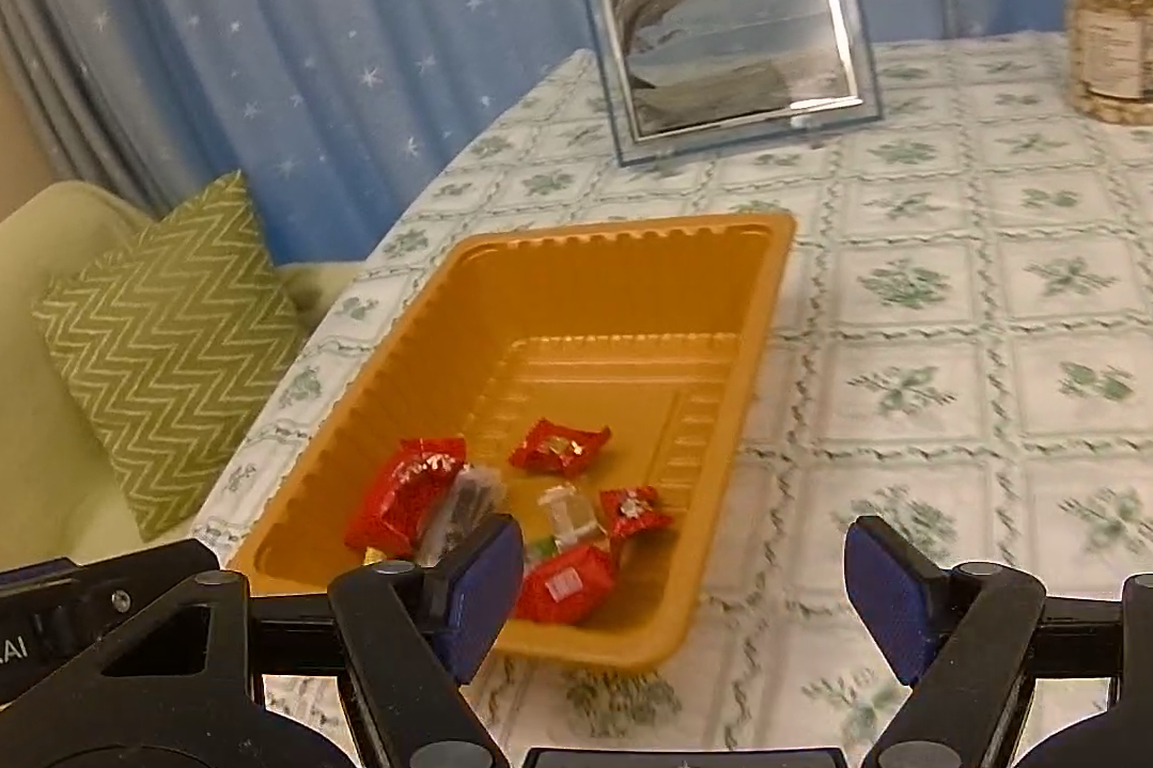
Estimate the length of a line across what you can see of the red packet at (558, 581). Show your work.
True size ≈ 2.8 cm
Opposite edges: (542, 562), (586, 614)
Size in the image = sqrt((586 - 542)^2 + (614 - 562)^2) = 68 px
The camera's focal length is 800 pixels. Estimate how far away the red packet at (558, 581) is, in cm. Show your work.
Depth = focal length * true size / size in the image = 800 * 2.8 / 68 = 32.9 cm
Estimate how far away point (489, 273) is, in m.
0.487
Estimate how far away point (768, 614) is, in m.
0.311
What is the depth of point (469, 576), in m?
0.101
